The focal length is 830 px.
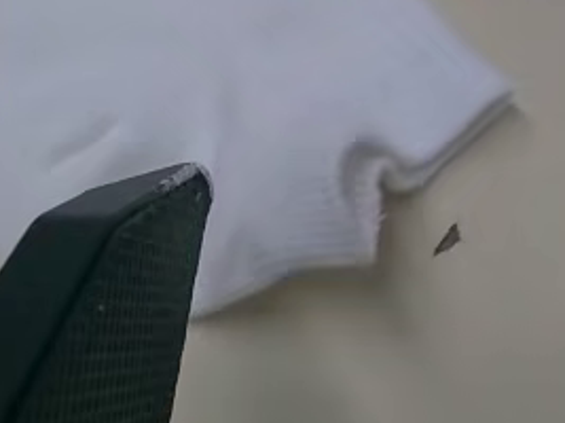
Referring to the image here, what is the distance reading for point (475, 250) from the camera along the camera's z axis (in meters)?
0.143

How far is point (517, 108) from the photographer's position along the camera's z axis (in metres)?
0.154

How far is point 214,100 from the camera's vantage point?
15.8 cm

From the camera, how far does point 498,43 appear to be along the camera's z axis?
161mm

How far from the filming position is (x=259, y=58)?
0.531ft

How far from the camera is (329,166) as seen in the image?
15.1cm

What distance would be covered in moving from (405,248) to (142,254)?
0.225ft

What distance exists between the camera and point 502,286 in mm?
140

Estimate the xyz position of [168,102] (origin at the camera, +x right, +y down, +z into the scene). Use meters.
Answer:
(-0.021, -0.020, 0.159)

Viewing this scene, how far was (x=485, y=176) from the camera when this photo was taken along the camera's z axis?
14.8 centimetres

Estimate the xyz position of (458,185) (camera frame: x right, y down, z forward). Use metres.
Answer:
(0.032, -0.005, 0.148)

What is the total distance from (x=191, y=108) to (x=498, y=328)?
68 mm

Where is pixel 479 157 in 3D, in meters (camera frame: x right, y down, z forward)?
(0.036, -0.010, 0.150)

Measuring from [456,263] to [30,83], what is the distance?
0.086 meters

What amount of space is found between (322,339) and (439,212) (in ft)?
0.099

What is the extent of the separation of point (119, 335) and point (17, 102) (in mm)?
95

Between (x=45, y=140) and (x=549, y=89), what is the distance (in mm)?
94

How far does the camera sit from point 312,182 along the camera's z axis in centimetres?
14.9
